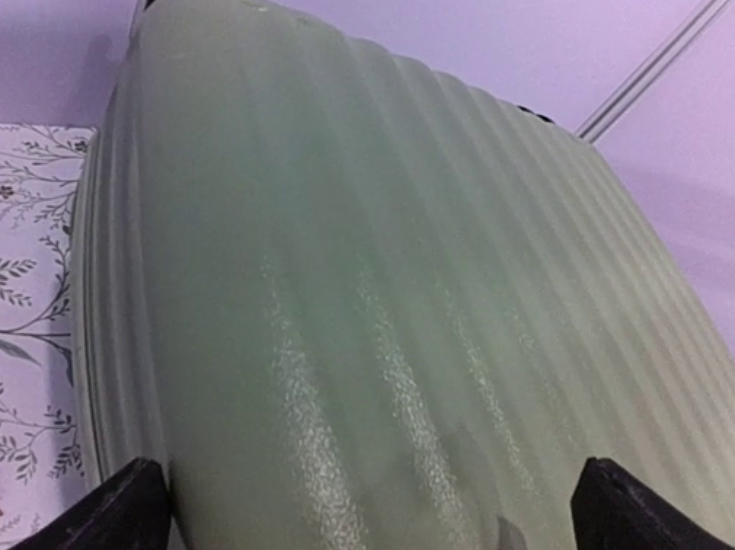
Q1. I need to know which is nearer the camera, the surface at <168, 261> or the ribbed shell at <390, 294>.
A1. the surface at <168, 261>

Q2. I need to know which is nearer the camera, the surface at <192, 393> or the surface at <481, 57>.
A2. the surface at <192, 393>

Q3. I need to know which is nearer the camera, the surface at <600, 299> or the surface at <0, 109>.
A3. the surface at <600, 299>

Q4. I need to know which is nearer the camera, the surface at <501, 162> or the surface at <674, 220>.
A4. the surface at <501, 162>

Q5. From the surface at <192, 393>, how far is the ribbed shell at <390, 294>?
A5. approx. 6.3 centimetres

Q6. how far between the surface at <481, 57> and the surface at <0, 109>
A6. approx. 53.6 centimetres

